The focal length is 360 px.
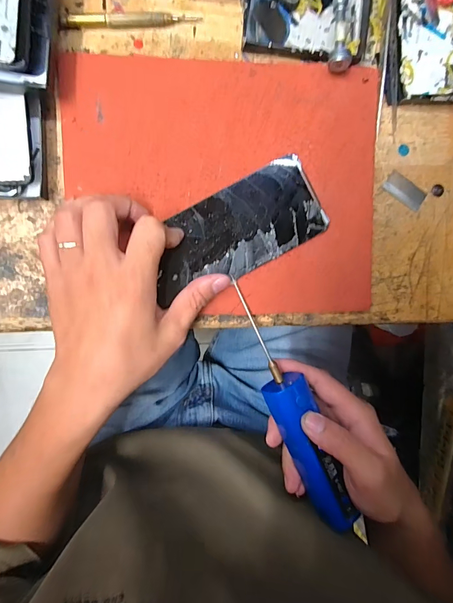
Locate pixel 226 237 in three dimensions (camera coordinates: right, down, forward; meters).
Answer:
(0.000, -0.053, 0.297)

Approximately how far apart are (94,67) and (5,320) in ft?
0.695

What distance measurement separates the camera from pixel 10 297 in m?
0.292

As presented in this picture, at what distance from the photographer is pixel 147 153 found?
0.286 meters

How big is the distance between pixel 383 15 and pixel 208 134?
0.556 ft

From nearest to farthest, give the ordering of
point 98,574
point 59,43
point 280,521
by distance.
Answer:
point 98,574
point 59,43
point 280,521

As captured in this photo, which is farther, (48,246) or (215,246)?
(215,246)

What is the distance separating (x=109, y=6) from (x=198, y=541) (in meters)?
0.428

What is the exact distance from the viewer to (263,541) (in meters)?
0.291

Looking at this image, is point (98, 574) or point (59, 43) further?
point (59, 43)

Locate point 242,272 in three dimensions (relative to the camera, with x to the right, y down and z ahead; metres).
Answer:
(0.013, -0.024, 0.301)

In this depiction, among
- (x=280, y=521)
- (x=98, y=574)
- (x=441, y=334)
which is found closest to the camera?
(x=98, y=574)

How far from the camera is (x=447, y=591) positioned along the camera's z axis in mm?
304

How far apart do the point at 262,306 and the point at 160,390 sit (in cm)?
20.0

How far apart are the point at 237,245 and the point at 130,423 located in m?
0.252

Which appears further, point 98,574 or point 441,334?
point 441,334

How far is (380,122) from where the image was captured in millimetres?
304

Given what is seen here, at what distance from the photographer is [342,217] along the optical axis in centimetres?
30.2

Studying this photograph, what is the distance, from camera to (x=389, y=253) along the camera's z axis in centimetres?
31.8

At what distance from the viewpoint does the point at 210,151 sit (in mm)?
290

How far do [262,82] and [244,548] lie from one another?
0.374 meters

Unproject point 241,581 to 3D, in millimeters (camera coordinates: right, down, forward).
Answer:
(11, 201, 257)

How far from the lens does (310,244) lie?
0.303 metres
